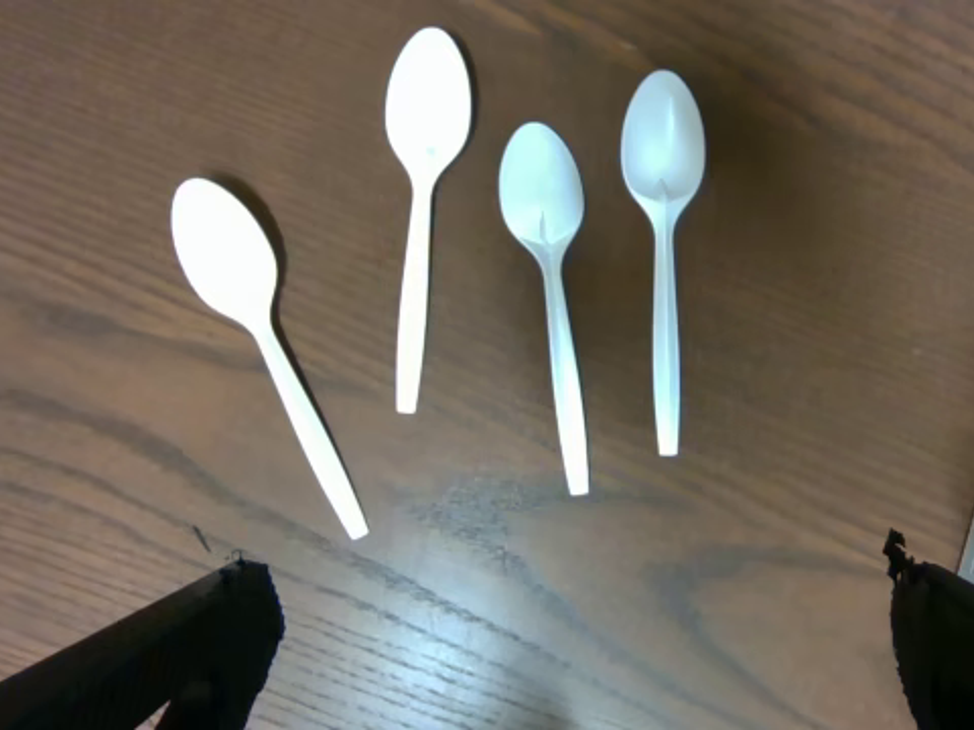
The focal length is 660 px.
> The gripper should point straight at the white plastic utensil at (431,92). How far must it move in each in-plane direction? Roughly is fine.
Adjust 65 mm to the left and 53 mm up.
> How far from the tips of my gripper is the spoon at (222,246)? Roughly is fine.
I estimate 256 mm.
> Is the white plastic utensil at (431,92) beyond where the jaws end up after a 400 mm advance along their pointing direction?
No.
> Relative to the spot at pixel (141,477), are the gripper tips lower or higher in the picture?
In the picture, the gripper tips appear lower than the spot at pixel (141,477).
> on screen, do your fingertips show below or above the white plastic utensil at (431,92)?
In the photo, the fingertips are below the white plastic utensil at (431,92).
